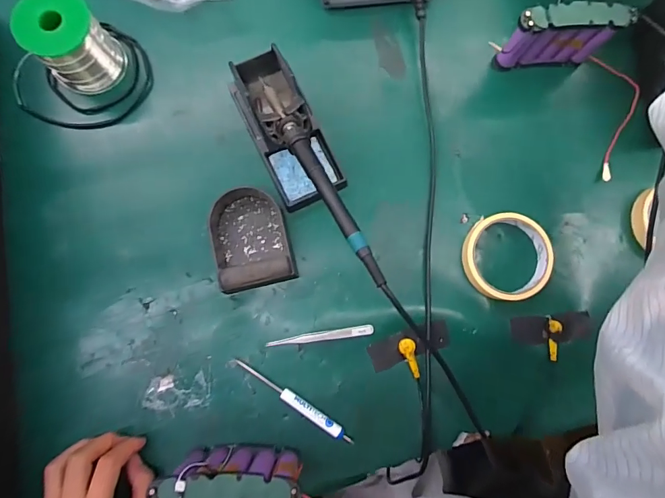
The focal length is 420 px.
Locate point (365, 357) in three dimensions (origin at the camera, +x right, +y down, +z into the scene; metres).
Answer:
(0.035, 0.112, 0.430)

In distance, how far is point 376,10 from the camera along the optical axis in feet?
1.55

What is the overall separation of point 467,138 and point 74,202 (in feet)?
1.37

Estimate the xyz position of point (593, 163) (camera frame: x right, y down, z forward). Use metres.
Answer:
(0.298, -0.097, 0.462)

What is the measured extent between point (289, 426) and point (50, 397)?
230 millimetres

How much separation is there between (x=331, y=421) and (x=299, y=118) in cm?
29.4

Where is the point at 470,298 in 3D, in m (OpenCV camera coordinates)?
(0.148, 0.053, 0.440)

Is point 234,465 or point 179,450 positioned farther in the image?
point 179,450

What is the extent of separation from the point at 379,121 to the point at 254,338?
11.19 inches

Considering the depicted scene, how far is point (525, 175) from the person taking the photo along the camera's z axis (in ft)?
1.52

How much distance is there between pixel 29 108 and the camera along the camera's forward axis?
0.46m

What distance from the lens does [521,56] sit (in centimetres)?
45.1

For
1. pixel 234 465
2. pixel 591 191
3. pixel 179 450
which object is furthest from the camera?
pixel 591 191

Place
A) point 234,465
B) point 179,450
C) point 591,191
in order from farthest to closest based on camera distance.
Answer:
point 591,191 → point 179,450 → point 234,465

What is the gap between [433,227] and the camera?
442mm

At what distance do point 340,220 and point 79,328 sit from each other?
0.29 m

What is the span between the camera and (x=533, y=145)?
468mm

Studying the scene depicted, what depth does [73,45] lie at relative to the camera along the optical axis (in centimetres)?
41.5

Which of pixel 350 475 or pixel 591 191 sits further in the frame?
pixel 591 191

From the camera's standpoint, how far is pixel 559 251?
0.45 metres

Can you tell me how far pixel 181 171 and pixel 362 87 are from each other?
22.5cm

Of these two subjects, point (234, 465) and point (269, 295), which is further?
point (269, 295)

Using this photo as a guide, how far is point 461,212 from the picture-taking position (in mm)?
444
